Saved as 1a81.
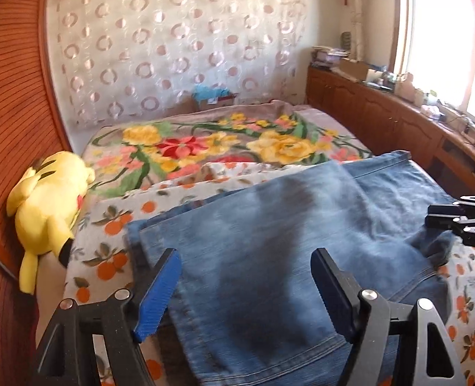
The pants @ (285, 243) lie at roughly 17 centimetres from the camera.
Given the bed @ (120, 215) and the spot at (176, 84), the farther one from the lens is the spot at (176, 84).
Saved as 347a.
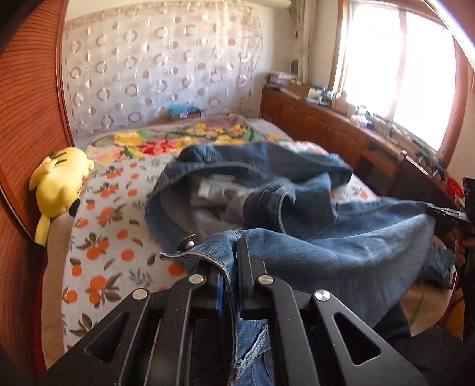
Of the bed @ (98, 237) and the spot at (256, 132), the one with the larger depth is the spot at (256, 132).
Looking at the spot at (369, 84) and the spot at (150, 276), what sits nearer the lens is the spot at (150, 276).
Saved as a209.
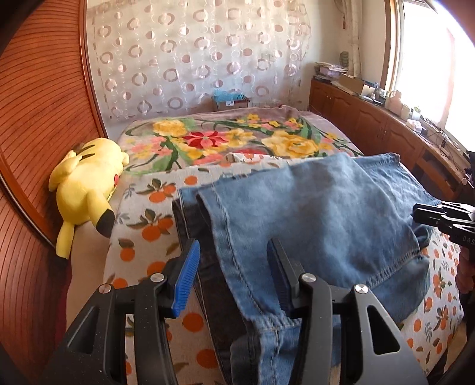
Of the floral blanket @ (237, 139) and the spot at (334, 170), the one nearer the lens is the spot at (334, 170).
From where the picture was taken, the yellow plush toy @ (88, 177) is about 40 centimetres away.
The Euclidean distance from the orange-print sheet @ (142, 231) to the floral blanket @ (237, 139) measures 77 centimetres.
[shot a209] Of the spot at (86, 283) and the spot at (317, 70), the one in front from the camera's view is the spot at (86, 283).
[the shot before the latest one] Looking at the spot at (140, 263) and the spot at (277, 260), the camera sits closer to the spot at (277, 260).
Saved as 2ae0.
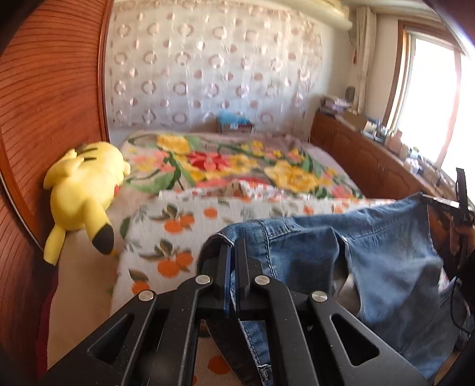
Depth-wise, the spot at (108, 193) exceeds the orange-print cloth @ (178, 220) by 19 centimetres.
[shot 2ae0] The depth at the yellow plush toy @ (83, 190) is 35 centimetres.
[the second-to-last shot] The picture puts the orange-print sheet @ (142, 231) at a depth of 21 centimetres.
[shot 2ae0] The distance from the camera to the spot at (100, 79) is 58 centimetres.
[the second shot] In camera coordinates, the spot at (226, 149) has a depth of 32 centimetres.
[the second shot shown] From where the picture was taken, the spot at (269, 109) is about 204 centimetres away.
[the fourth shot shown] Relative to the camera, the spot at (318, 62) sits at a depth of 144 centimetres.
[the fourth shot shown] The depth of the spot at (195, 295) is 7 centimetres.
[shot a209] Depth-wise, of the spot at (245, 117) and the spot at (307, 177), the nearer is the spot at (307, 177).
